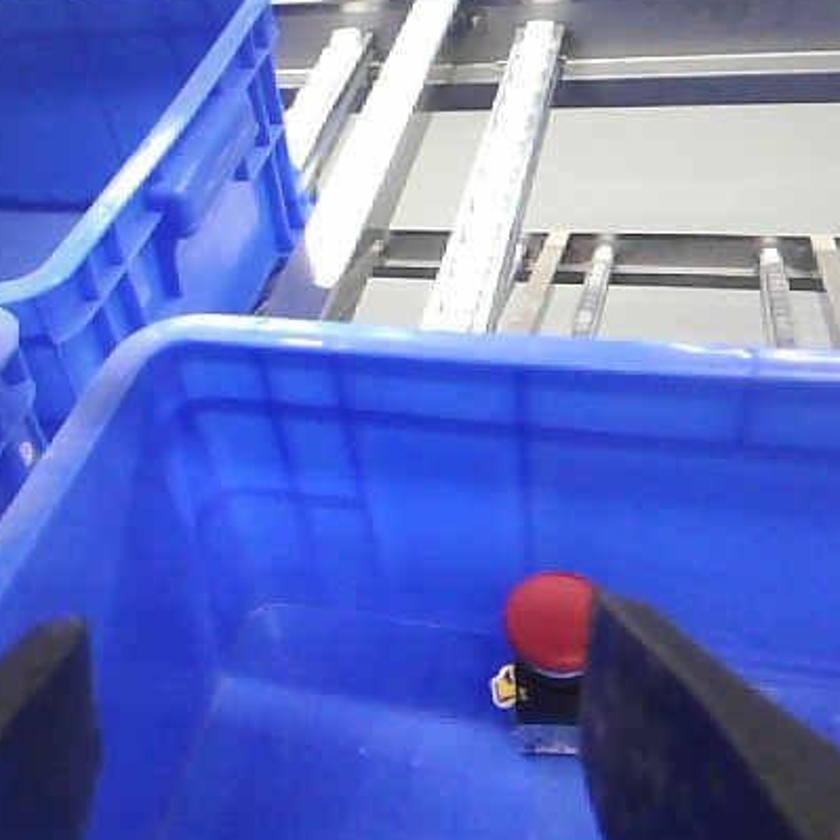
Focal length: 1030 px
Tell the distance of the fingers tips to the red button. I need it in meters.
0.246 m
